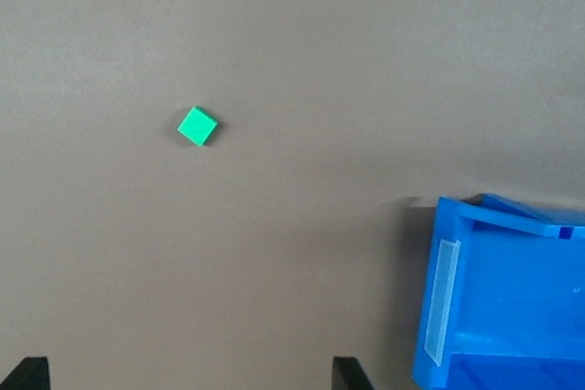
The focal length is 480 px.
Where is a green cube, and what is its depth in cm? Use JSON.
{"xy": [197, 126], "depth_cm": 55.6}
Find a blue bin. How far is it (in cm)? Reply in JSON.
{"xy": [517, 343], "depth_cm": 63.9}
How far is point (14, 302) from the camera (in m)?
0.655
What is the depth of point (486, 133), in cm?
58.1
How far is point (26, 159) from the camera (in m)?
0.609
